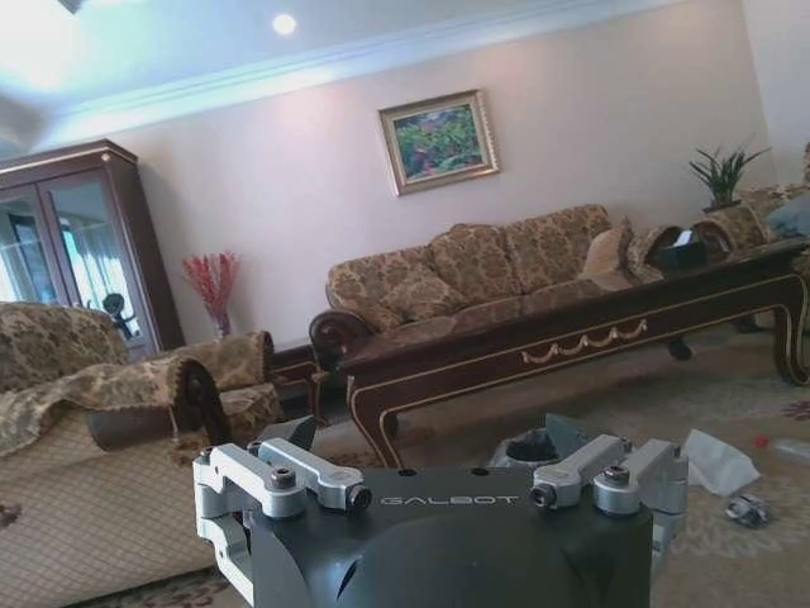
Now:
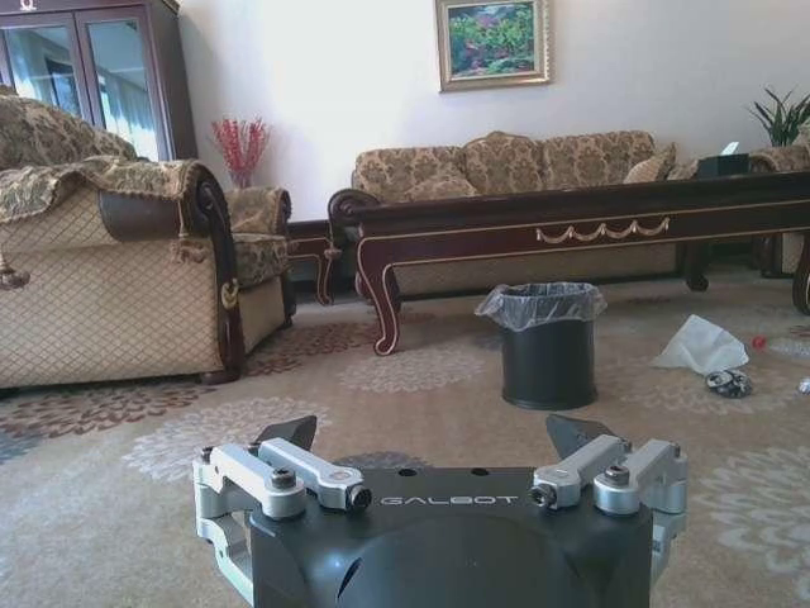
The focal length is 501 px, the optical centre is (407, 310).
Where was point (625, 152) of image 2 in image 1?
[583, 226]
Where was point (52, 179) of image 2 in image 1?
[37, 405]
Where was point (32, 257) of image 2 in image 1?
[21, 480]
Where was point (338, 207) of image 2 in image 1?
[319, 330]
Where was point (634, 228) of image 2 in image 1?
[615, 334]
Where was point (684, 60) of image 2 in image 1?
[617, 133]
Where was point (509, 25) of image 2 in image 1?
[452, 127]
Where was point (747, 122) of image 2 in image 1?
[687, 179]
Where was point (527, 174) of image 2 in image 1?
[495, 261]
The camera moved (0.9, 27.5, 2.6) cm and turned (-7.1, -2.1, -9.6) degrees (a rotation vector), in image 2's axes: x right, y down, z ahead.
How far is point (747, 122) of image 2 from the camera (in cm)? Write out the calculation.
In image 1: (687, 179)
Lens distortion: small
With the camera's turn undone = (687, 179) rotated by (7.1, 2.1, 9.6) degrees = (747, 161)
Disparity in y = 161 - 122 = 39 px
Pixels from centre = 161 - 310 = -149 px
Depth = (focal length * move down - pixels from centre * move ahead) / disparity = (501 * 27.5 - (-149) * 2.6) / 39 = (13777.5 - (-387.4)) / 39 = 14164.9 / 39 = 363.2 cm
